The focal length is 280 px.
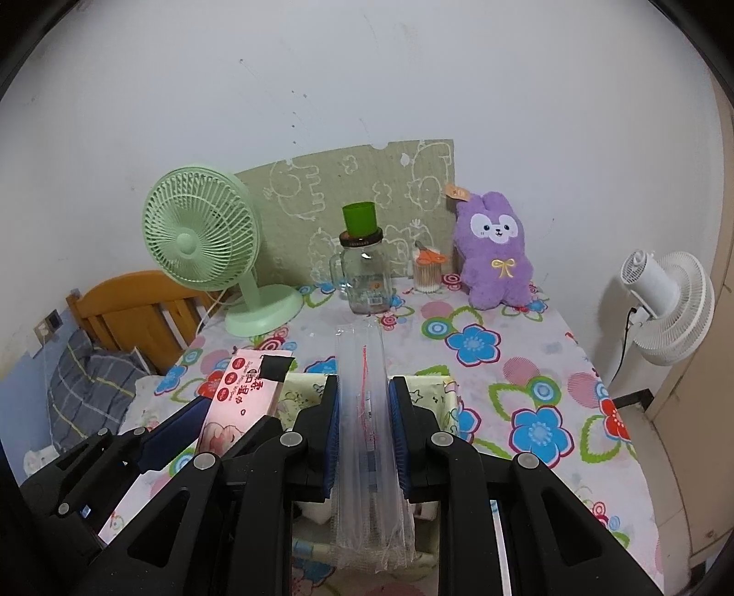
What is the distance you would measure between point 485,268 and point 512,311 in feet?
0.29

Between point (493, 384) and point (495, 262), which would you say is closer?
point (493, 384)

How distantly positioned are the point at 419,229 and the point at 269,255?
1.093 feet

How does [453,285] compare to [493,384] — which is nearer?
[493,384]

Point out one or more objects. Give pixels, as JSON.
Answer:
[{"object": "clear plastic bag", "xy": [363, 367]}]

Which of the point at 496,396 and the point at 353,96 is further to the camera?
the point at 353,96

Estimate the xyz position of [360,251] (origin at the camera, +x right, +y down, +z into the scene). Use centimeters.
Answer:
(-0.6, -9.7, 43.2)

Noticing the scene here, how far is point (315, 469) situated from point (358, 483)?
1.11 inches

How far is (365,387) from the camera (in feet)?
0.36

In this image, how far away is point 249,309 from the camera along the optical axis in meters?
0.53

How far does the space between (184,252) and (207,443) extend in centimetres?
34.0

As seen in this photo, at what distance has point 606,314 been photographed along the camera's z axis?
591 mm

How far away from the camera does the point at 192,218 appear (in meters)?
0.33

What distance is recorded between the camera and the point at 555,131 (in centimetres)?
38.2

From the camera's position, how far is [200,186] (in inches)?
12.36

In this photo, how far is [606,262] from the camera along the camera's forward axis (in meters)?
0.52

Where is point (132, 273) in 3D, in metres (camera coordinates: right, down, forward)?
(-0.703, -0.122, 0.635)

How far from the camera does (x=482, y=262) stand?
0.44 meters
